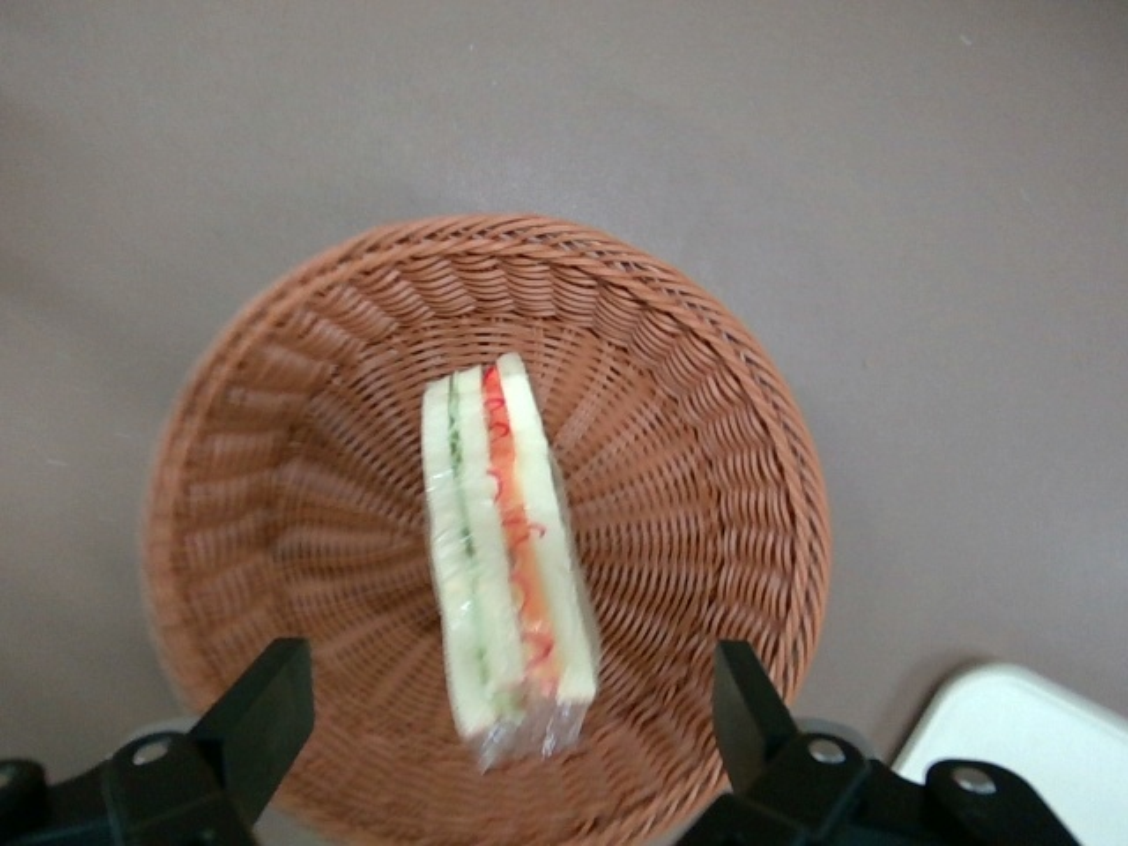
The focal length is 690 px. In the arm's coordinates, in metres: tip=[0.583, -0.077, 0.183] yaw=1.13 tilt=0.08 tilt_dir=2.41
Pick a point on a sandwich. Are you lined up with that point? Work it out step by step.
Sandwich: at (503, 564)
Where the gripper would land: (528, 558)
Offset right in the picture: about -0.009 m
Offset up in the picture: about -0.002 m
Picture right, in the arm's axes = (cos(yaw), sin(yaw)) = (cos(1.13), sin(1.13)) = (0.427, 0.904)
Picture up, in the arm's axes = (-sin(yaw), cos(yaw)) = (-0.904, 0.427)
Move = offset right * picture right + offset up * picture up = -0.009 * (0.427, 0.904) + (-0.002) * (-0.904, 0.427) = (-0.002, -0.009) m
Goal = tip + move = (0.583, -0.077) + (-0.002, -0.009) = (0.581, -0.086) m
Length of the move = sqrt((-0.002)^2 + (-0.009)^2) = 0.009 m
Lined up (within 0.02 m)? 0.009 < 0.02, so yes
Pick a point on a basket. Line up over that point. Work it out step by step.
Basket: at (705, 406)
Where the gripper would land: (528, 558)
Offset right in the picture: about 0.079 m
Offset up in the picture: about 0.050 m
Picture right, in the arm's axes = (cos(yaw), sin(yaw)) = (cos(1.13), sin(1.13)) = (0.427, 0.904)
Picture up, in the arm's axes = (-sin(yaw), cos(yaw)) = (-0.904, 0.427)
Move = offset right * picture right + offset up * picture up = 0.079 * (0.427, 0.904) + 0.050 * (-0.904, 0.427) = (-0.011, 0.093) m
Goal = tip + move = (0.583, -0.077) + (-0.011, 0.093) = (0.572, 0.016) m
Length of the move = sqrt((-0.011)^2 + 0.093^2) = 0.094 m
Already lined up (within 0.02 m)? 0.094 >= 0.02, so no
